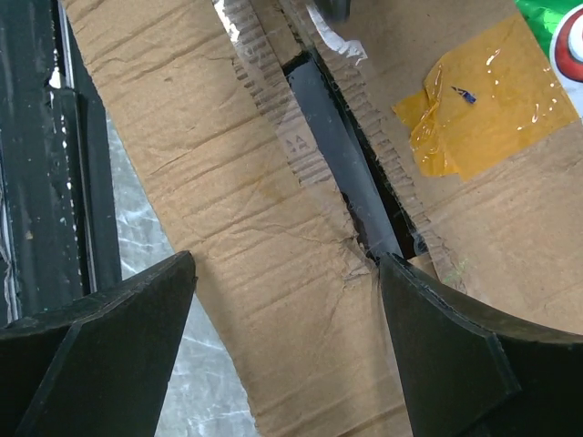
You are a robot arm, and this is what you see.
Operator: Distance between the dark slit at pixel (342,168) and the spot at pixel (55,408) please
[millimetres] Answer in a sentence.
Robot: Between the dark slit at pixel (342,168) and the spot at pixel (55,408), the distance is 112 mm.
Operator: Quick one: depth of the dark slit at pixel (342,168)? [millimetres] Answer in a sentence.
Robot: The dark slit at pixel (342,168) lies at roughly 142 mm from the camera.
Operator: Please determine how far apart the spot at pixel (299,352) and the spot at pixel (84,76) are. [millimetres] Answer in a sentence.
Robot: The 3D distance between the spot at pixel (299,352) and the spot at pixel (84,76) comes to 334 mm.
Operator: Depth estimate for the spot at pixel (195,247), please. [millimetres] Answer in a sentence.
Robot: The spot at pixel (195,247) sits 145 mm from the camera.
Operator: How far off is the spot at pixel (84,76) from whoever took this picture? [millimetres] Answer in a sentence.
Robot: The spot at pixel (84,76) sits 332 mm from the camera.
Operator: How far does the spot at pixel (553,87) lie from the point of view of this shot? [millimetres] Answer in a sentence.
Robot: The spot at pixel (553,87) lies at roughly 139 mm from the camera.
